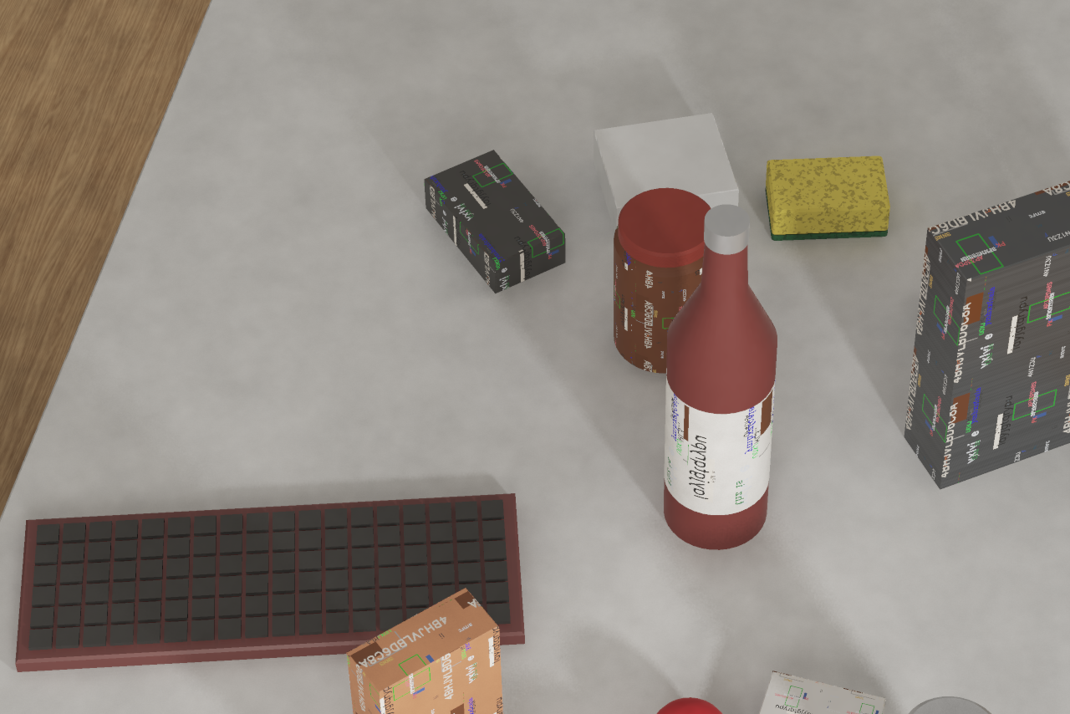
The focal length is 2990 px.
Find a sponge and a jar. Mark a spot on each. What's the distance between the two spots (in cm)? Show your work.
Sponge: at (827, 198), depth ≈ 236.2 cm
Jar: at (654, 270), depth ≈ 220.1 cm
Gap across the image ≈ 15.5 cm
Depth gap = 236.2 − 220.1 = 16.1 cm
Total distance = √(gap across the image² + depth gap²) = √(15.5² + 16.1²) = 22.3 cm
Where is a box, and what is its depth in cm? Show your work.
Position in the image: (495, 221)
Edges: (460, 248), (529, 192)
Size in pixels = √((529 − 460)² + (248 − 192)²) = 89 px
Physical size ≈ 7.1 cm
Distance = focal length × physical size ÷ size in pixels = 2990 × 7.1 ÷ 89 = 238.5 cm
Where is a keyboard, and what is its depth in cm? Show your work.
Position in the image: (258, 579)
Edges: (20, 596), (519, 568)
Size in pixels = √((519 − 20)² + (596 − 568)²) = 500 px
Physical size ≈ 35.6 cm
Distance = focal length × physical size ÷ size in pixels = 2990 × 35.6 ÷ 500 = 212.9 cm
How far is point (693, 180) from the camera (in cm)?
237.6
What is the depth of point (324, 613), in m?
2.121
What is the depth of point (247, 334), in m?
2.322
